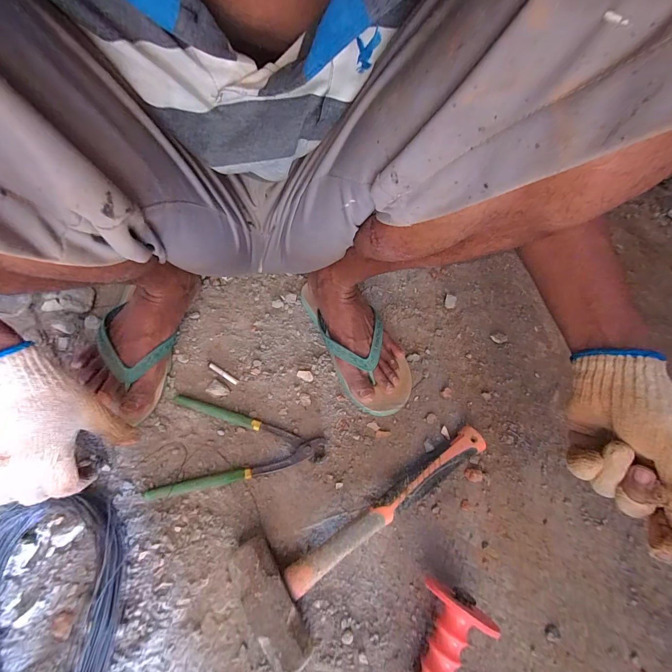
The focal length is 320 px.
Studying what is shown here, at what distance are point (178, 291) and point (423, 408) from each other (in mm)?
396

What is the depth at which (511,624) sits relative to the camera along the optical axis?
0.360 meters

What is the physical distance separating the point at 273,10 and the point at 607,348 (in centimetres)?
36.1

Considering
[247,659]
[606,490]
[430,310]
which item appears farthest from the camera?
[430,310]

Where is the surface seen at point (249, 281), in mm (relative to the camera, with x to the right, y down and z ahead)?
(-156, -97, 581)

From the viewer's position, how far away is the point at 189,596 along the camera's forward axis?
345 millimetres

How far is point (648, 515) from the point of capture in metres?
0.252

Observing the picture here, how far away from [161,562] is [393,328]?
0.441 meters

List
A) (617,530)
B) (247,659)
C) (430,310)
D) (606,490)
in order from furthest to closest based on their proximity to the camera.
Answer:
(430,310) → (617,530) → (247,659) → (606,490)

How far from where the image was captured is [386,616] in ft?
1.162

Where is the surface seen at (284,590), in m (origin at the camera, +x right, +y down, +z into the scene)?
(-0.052, 0.256, 0.325)

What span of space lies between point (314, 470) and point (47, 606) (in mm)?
295

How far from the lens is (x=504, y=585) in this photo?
1.246ft

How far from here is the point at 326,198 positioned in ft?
0.892

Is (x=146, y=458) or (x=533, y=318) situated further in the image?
(x=533, y=318)

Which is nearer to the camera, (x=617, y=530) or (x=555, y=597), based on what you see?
(x=555, y=597)

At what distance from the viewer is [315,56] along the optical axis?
16.6cm

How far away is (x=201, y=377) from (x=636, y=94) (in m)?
0.493

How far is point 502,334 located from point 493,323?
2.6cm

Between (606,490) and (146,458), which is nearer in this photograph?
(606,490)

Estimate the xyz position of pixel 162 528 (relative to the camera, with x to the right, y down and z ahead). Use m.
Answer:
(-0.199, 0.221, 0.371)

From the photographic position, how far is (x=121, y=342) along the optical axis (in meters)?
0.441

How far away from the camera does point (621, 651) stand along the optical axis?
36.1 cm
